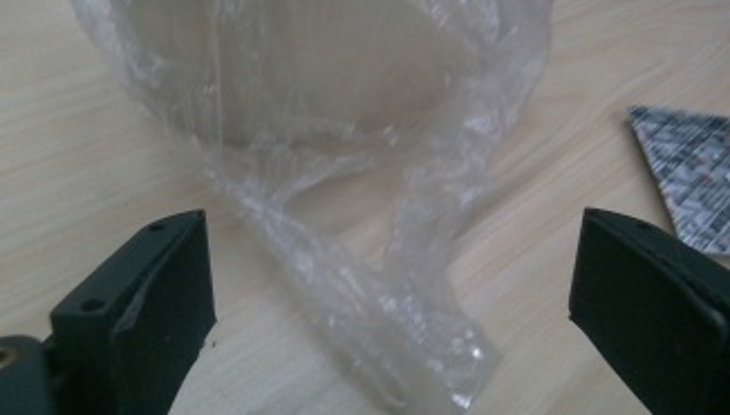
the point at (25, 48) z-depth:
23.1 centimeters
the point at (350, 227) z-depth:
18.8 centimeters
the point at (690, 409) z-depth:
6.9 centimeters
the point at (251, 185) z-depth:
16.3 centimeters
